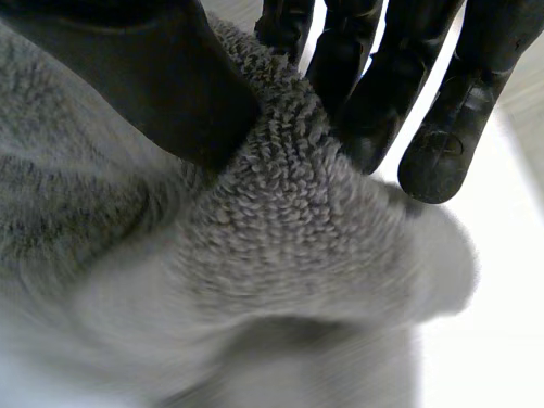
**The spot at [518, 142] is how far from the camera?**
64.2cm.

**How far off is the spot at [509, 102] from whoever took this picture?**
64.7cm.

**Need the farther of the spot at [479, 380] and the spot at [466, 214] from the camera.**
The spot at [466, 214].

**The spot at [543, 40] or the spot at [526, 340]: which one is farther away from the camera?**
The spot at [543, 40].

